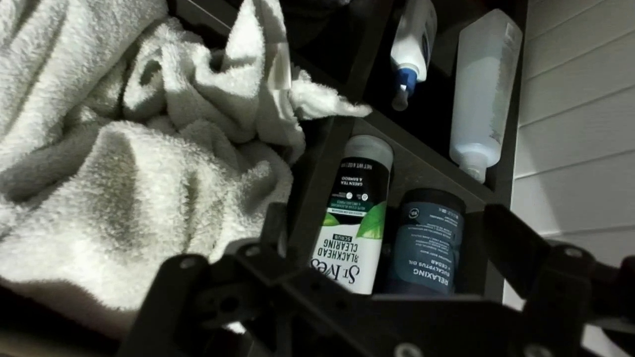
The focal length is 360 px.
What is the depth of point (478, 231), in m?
0.37
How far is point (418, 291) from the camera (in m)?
0.33
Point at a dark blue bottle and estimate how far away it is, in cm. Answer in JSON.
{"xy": [427, 238], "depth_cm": 34.8}
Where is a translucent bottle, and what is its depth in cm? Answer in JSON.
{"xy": [486, 94], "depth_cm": 39.6}
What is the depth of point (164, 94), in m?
0.26
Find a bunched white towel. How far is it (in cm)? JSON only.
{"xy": [144, 173], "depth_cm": 19.7}
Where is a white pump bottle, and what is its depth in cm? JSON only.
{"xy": [414, 40], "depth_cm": 42.4}
